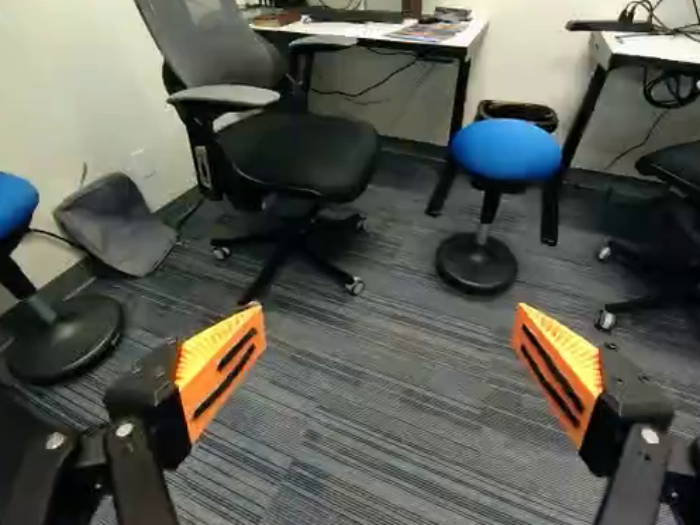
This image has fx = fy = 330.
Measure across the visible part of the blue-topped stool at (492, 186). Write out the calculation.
True size: about 60.5 cm
Edge pixels: (454, 286), (519, 119)
Size in pixels = sqrt((519 - 454)^2 + (286 - 119)^2) = 179 px
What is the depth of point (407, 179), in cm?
190.4
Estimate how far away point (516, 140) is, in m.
0.95
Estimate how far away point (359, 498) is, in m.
0.79
